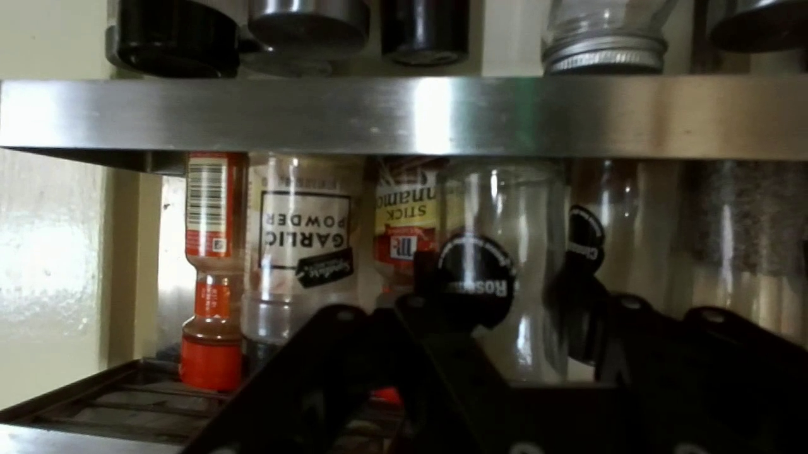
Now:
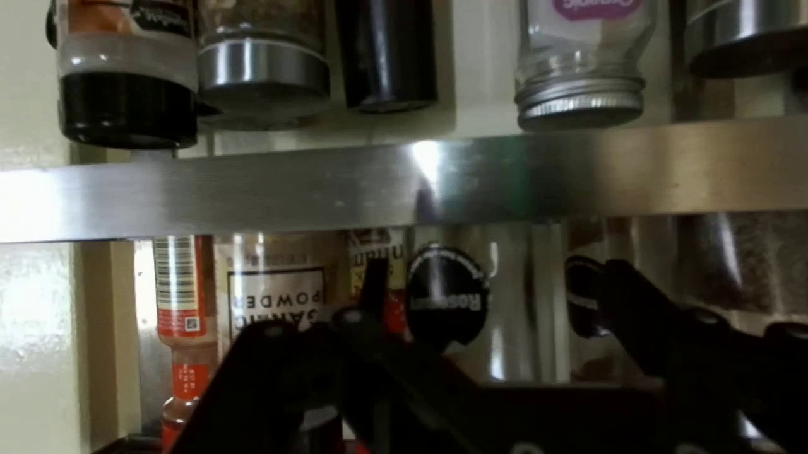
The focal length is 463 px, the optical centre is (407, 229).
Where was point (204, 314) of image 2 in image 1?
[231, 236]
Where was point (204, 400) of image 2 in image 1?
on the gripper
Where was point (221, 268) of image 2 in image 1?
[255, 188]
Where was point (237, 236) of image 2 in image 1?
[273, 158]
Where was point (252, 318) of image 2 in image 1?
[282, 235]
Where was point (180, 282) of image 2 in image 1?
[210, 205]
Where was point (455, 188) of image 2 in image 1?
[482, 122]
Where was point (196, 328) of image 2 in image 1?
[222, 249]
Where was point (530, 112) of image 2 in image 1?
[557, 66]
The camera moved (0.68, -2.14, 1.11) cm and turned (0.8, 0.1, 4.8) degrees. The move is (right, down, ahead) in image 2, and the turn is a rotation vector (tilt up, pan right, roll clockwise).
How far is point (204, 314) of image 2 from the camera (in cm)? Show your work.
Match in image 1: (231, 236)
Lens distortion: small
Corrected for the turn = (231, 236) rotated by (-0.8, -0.1, -4.8) degrees = (231, 257)
Shift in y = 257 - 314 = -57 px
Pixels from centre = 257 - 229 = 28 px
Depth = (focal length · move down - pixels from centre · move ahead) / shift = (463 · (-2.14) - 28 · 1.11) / (-57) = (-990.82 - 31.08) / (-57) = -1021.9 / (-57) = 17.9 cm
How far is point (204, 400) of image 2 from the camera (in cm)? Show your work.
Match in image 1: it moves with the camera, so can't triangulate
Depth by eye ≈ 8.9 cm
